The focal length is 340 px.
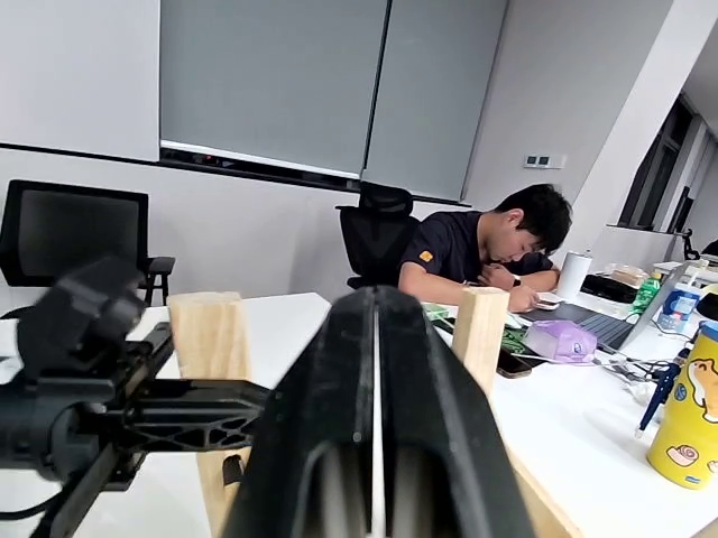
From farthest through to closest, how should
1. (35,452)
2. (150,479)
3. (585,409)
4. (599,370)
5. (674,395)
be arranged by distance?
(599,370)
(585,409)
(674,395)
(150,479)
(35,452)

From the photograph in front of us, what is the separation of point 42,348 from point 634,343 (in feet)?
3.637

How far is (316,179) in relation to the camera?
6.200 feet

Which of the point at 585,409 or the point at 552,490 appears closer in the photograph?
the point at 552,490

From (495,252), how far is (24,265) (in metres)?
1.525

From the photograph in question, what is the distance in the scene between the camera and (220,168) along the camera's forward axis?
61.80 inches

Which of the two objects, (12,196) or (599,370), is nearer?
(599,370)

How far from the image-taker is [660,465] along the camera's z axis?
1.449 feet

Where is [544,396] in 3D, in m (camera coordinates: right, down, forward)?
(0.305, 0.192, 0.580)

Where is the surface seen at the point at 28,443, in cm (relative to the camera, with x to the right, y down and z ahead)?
(-13.7, 6.5, 13.6)

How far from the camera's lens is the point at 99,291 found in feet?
0.501

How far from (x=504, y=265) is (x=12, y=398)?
125.3cm

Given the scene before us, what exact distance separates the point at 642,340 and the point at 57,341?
1.168m

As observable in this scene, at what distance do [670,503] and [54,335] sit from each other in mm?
593

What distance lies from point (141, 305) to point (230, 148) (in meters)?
1.630

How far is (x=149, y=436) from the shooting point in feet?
0.520

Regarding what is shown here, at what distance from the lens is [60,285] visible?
146 mm

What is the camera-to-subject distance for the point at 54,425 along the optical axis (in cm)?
13.7

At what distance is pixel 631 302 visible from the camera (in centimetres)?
127.0

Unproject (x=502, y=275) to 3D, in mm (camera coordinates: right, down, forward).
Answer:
(464, -29, 1155)

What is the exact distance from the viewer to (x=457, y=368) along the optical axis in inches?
2.63

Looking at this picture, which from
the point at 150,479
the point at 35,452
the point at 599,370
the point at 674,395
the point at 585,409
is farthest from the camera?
the point at 599,370
